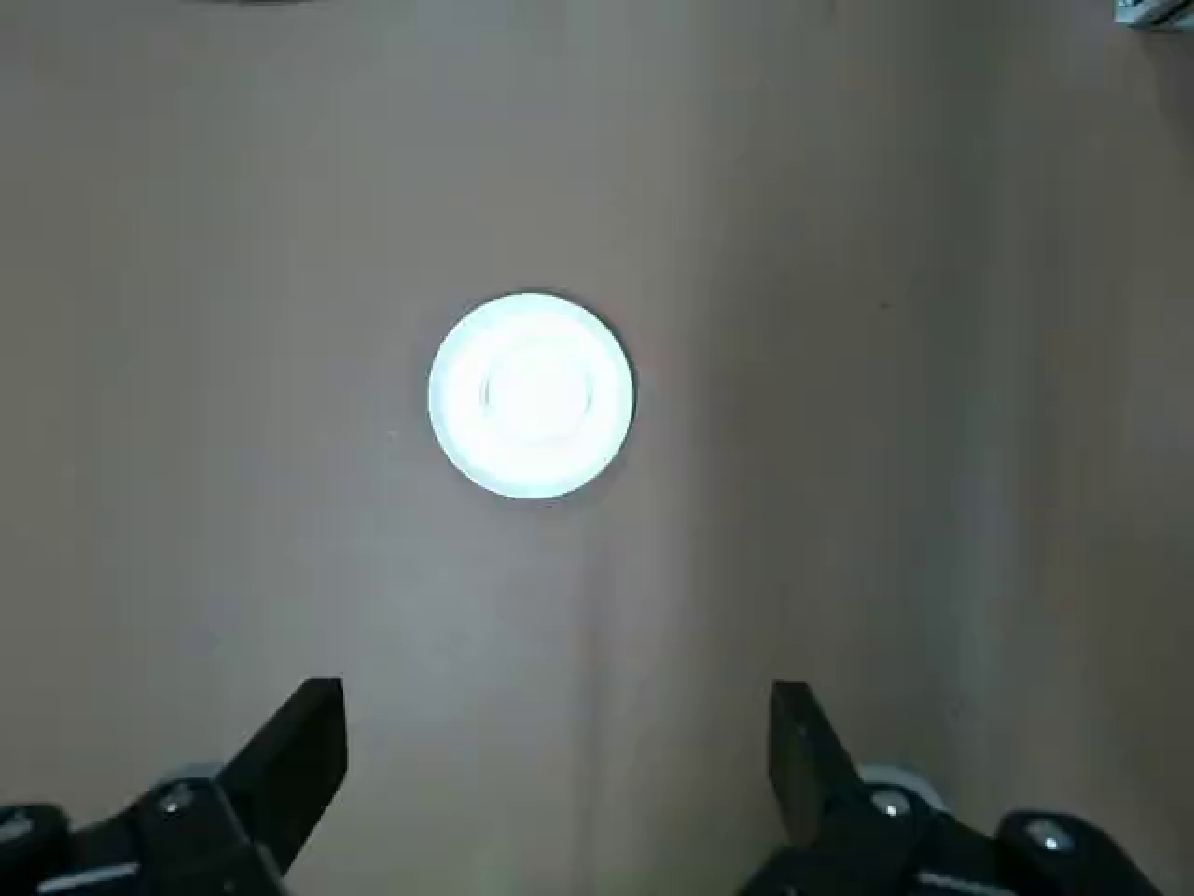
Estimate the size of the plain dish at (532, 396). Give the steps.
Real span: about 18.9 cm
Edge pixels: (531, 292), (531, 499)
Span in pixels = 499 - 292 = 207 px
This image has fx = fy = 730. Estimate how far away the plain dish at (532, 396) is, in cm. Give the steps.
Depth = focal length * real span / span in pixels = 730 * 18.9 / 207 = 66.7 cm
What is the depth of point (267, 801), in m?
0.110
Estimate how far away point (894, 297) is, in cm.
67.7
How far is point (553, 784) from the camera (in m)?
0.700
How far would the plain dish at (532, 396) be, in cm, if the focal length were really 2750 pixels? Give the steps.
Depth = focal length * real span / span in pixels = 2750 * 18.9 / 207 = 251.1 cm
